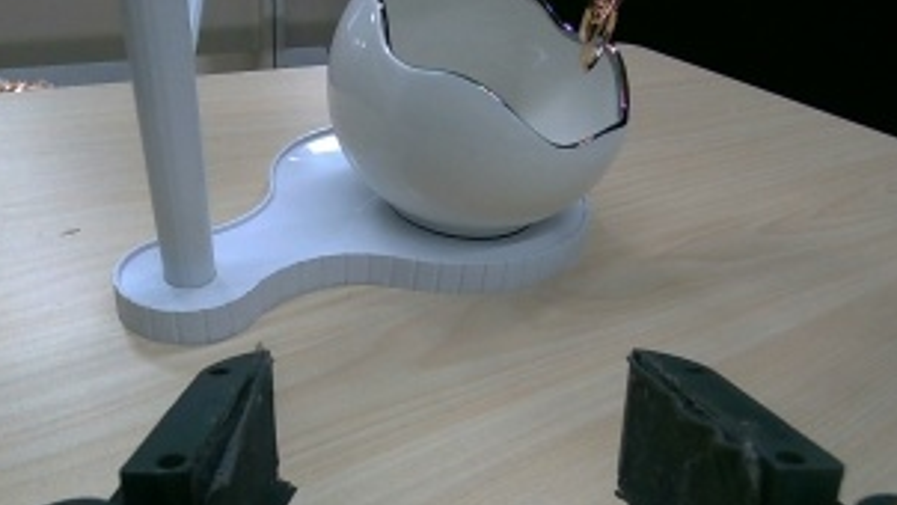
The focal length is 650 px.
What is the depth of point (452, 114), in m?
0.238
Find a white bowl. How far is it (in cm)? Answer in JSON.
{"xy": [476, 120], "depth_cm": 23.7}
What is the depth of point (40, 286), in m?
0.263
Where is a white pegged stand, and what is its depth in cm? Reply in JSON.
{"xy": [325, 239], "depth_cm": 28.7}
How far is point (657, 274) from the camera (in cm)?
31.8
